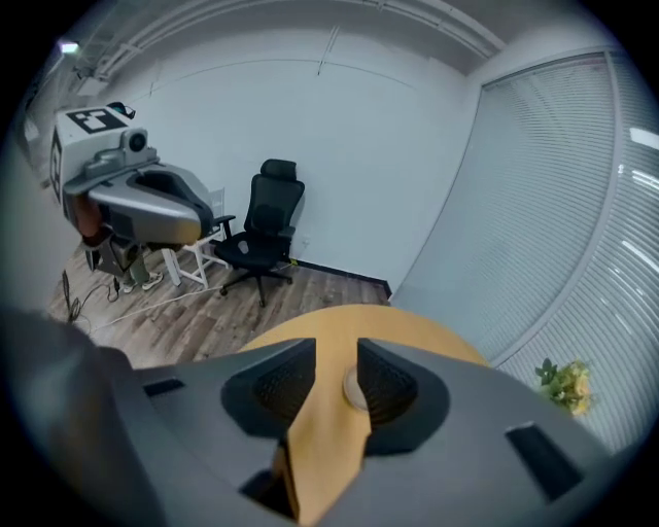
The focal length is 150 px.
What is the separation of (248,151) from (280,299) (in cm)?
148.6

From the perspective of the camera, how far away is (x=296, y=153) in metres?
1.234

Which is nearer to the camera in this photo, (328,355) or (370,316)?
(328,355)

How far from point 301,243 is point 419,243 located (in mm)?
1267

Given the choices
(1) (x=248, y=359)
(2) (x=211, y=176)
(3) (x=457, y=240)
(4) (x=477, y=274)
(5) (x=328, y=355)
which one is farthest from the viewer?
(2) (x=211, y=176)

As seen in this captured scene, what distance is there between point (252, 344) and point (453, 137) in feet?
6.394

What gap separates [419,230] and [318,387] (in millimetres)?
1554

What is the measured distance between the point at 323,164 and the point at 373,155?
0.444 meters

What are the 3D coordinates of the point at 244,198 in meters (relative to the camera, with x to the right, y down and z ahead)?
(-0.968, -0.695, 1.463)

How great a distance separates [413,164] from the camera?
45.67 inches

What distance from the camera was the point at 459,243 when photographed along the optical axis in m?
0.936

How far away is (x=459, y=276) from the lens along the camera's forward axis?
0.886 metres

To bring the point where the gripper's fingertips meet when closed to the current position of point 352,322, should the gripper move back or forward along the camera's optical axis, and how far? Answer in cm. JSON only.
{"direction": "forward", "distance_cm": 36.8}

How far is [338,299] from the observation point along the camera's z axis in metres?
1.624

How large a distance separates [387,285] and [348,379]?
169.4cm

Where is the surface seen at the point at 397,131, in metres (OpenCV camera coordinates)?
(0.543, -1.140, 1.056)

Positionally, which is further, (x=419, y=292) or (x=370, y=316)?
(x=419, y=292)

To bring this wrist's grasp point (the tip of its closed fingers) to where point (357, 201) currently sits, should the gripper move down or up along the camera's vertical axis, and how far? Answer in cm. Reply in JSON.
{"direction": "up", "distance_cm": 63.5}

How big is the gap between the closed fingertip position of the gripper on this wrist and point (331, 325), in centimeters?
36.4

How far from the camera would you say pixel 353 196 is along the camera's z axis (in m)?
1.381

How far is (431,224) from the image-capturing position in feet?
4.437

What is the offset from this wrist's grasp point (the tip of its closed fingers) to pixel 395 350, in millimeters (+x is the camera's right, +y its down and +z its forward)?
(40, -5, -31)

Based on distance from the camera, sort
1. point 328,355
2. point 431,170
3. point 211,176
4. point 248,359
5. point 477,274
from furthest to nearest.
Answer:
point 211,176, point 431,170, point 477,274, point 328,355, point 248,359

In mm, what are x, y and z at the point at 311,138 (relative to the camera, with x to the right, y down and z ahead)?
(-209, -1105, 1159)

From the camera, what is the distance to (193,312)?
99.4 cm

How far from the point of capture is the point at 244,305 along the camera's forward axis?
1.233 meters

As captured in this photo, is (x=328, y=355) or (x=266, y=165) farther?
(x=266, y=165)
